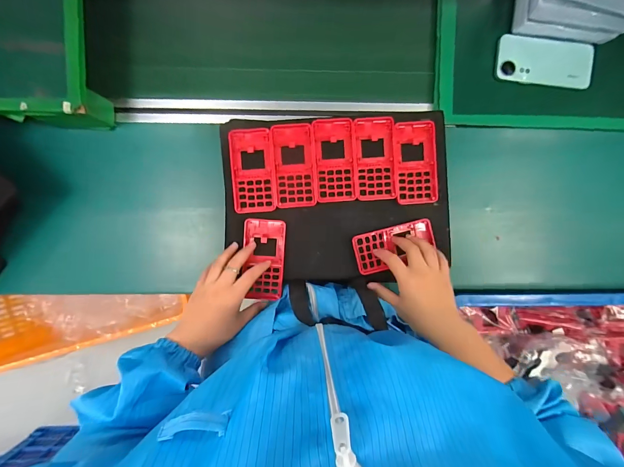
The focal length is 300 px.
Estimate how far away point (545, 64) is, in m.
0.50
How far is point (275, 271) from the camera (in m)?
0.45
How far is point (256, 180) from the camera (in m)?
0.45
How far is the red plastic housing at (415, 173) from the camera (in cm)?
45.9
